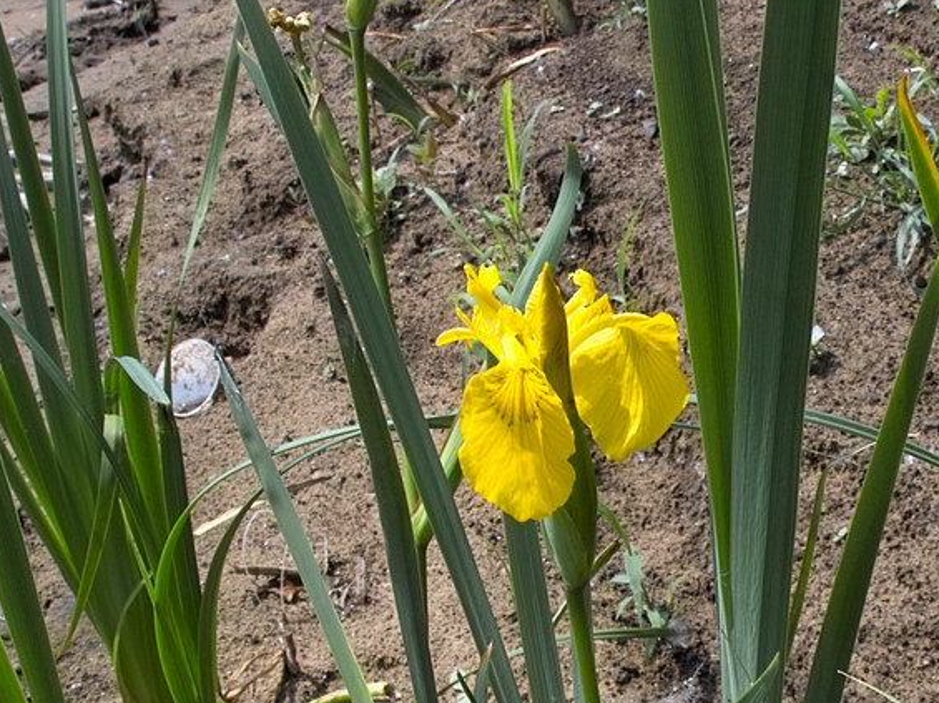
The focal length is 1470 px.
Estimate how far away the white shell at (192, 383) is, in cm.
191.4
